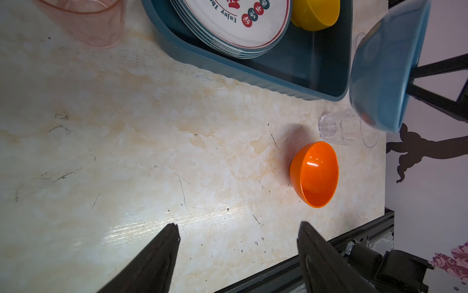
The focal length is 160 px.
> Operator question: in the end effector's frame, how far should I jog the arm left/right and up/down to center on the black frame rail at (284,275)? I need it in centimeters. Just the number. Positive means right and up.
(10, -29)
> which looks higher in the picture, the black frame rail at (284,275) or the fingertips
the fingertips
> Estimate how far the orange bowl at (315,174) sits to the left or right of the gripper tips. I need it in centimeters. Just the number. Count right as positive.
17
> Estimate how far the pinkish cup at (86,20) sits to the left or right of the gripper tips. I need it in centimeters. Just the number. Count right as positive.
-12
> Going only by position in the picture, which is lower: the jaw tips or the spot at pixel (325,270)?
the spot at pixel (325,270)
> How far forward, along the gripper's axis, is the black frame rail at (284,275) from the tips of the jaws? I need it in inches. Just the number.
5
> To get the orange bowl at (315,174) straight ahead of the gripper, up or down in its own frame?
down
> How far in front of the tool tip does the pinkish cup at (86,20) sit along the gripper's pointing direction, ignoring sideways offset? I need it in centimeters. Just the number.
9
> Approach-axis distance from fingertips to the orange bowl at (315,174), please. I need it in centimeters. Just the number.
21
